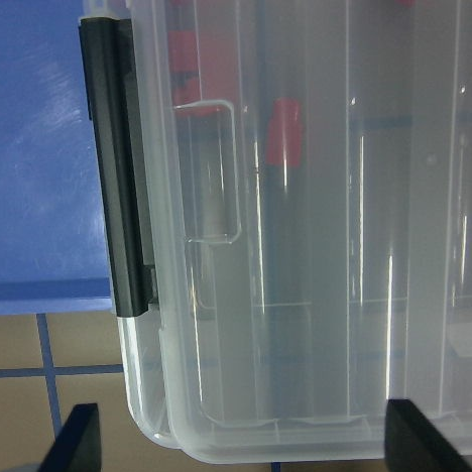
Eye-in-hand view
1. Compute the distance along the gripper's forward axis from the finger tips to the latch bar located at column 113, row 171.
about 0.123 m
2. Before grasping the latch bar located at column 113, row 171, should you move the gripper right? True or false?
false
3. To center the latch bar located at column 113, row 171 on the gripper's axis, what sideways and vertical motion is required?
0.066 m left / 0.086 m up
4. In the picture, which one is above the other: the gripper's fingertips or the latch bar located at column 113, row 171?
the latch bar located at column 113, row 171
